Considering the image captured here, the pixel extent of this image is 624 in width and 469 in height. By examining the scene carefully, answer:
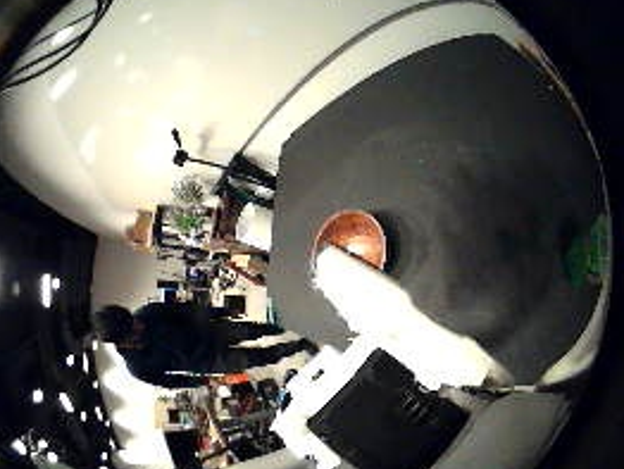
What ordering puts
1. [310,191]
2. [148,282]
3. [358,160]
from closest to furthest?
1. [358,160]
2. [310,191]
3. [148,282]

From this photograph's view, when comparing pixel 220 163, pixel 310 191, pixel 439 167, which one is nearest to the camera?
pixel 439 167

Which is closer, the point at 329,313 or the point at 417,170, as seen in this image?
the point at 417,170

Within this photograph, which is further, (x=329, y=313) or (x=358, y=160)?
(x=358, y=160)

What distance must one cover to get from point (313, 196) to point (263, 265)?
4.960 feet

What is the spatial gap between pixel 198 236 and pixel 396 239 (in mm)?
1726

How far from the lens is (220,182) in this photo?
1305mm

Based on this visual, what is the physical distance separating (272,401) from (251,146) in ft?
8.28

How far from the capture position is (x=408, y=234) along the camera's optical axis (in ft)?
1.24

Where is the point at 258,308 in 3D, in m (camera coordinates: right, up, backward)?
(-0.747, -1.055, -2.368)

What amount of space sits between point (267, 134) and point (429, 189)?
2.950 feet

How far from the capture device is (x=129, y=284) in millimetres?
3752

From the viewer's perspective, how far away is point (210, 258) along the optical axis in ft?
8.07

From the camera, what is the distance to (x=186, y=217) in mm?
1202

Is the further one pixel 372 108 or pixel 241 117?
pixel 241 117

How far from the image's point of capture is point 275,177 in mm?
1294

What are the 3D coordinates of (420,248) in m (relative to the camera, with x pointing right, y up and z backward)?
(0.227, -0.026, -0.352)

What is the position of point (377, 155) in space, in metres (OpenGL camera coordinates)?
(0.187, 0.220, -0.482)

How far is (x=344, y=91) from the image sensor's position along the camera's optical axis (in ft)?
2.17

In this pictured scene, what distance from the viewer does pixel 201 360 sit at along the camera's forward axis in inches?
28.53

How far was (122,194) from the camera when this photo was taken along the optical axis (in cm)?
136.9

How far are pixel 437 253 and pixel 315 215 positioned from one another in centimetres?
38.6

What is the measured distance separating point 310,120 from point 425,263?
77.7 cm
